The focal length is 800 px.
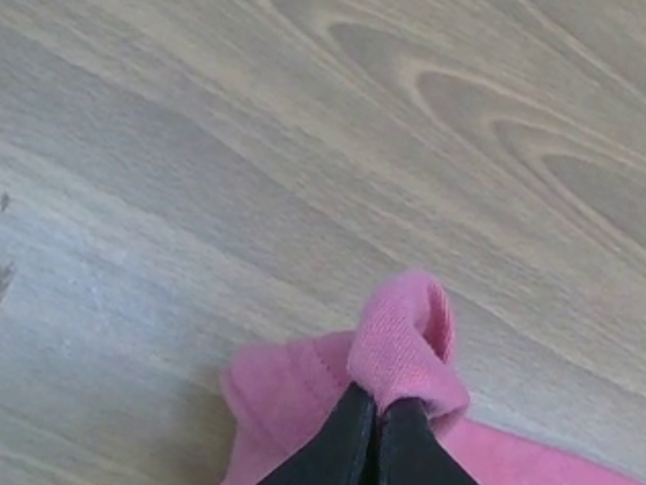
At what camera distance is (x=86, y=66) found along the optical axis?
26.3cm

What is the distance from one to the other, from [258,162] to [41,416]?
10.3cm

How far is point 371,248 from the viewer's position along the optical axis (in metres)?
0.277

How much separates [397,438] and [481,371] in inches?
7.04

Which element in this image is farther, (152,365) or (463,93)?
(463,93)

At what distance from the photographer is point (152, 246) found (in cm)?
25.8

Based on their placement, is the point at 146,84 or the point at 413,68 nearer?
the point at 146,84

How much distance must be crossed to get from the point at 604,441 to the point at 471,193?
0.105 m

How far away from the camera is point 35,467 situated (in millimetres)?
239

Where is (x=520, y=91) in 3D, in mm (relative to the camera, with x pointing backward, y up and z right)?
(-303, 58, 75)

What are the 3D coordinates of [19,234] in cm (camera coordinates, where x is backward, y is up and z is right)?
(-24.9, 0.2, -8.9)

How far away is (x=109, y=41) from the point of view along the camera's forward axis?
266 mm

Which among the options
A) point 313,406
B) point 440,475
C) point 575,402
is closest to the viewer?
point 440,475

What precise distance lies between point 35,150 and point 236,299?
75 millimetres

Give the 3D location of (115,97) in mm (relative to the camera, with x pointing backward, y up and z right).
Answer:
(-264, 45, -64)

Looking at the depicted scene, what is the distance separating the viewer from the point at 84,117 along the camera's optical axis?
0.260m

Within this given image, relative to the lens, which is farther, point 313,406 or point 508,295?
point 508,295

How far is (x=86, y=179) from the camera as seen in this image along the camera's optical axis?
0.257 meters

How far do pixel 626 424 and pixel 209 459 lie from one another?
15.6 centimetres

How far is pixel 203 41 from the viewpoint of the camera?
274mm

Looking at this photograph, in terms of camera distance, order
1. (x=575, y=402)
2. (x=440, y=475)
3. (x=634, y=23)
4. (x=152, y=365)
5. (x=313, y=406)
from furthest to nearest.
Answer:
(x=634, y=23)
(x=575, y=402)
(x=152, y=365)
(x=313, y=406)
(x=440, y=475)

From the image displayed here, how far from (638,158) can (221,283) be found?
6.82 inches

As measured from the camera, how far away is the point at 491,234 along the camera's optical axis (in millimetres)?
290
